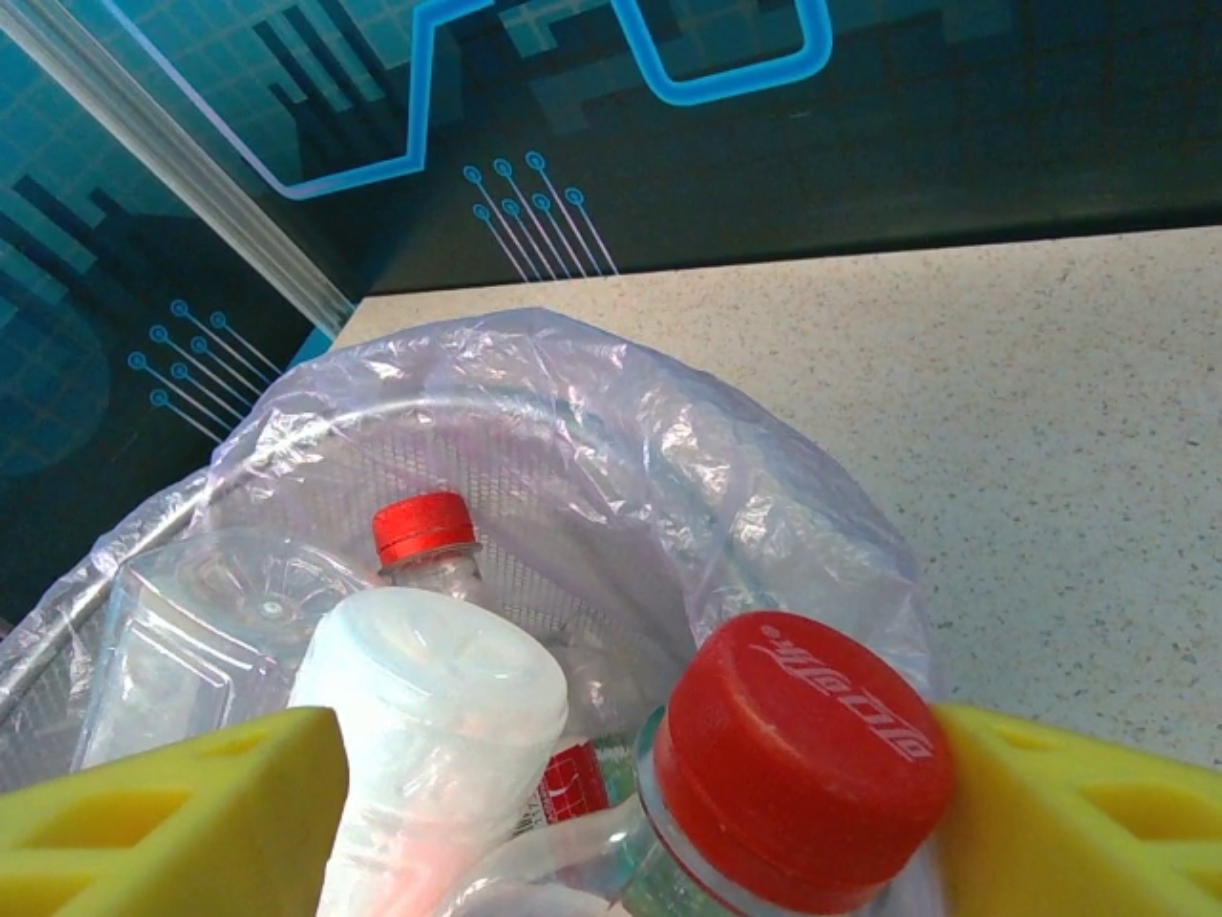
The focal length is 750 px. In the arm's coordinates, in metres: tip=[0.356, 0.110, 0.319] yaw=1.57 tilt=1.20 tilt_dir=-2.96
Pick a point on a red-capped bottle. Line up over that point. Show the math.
Red-capped bottle: at (802, 755)
Going straight down, the gripper lands at: (628, 746)
Gap right in the image ≈ 0.023 m
Gap up in the image ≈ -0.007 m
Image right, in the arm's axes = (cos(yaw), sin(yaw)) = (cos(1.57), sin(1.57)) = (0.001, 1.000)
Image up, in the arm's axes = (-sin(yaw), cos(yaw)) = (-1.000, 0.001)
Move = gap right × image right + gap up × image up = 0.023 × (0.001, 1.000) + (-0.007) × (-1.000, 0.001) = (0.007, 0.023) m
Goal = tip + move = (0.356, 0.110) + (0.007, 0.023) = (0.363, 0.133) m
Distance to move = √(0.007² + 0.023²) = 0.024 m
Lined up before moving (within 0.02 m)? 0.024 ≥ 0.02, so no
